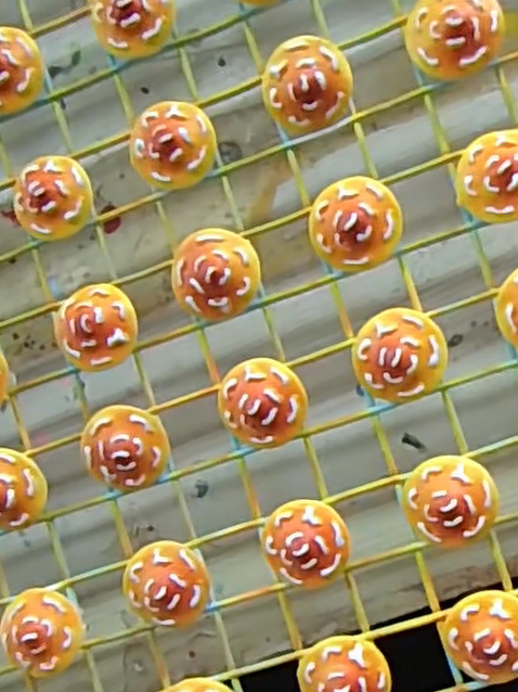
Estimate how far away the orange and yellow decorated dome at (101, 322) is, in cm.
17.7
